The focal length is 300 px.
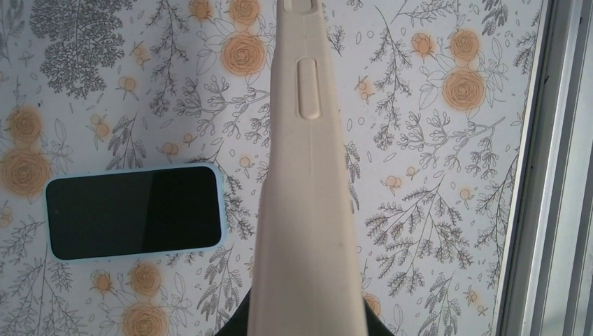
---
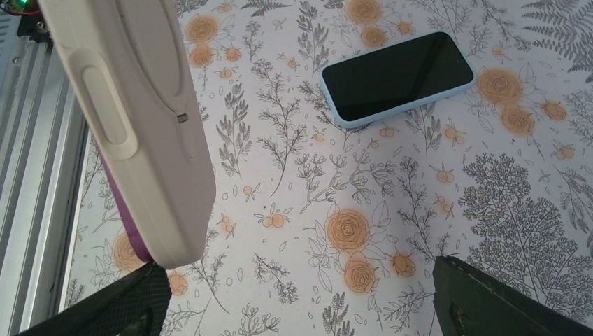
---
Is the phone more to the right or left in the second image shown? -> right
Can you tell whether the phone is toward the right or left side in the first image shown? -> left
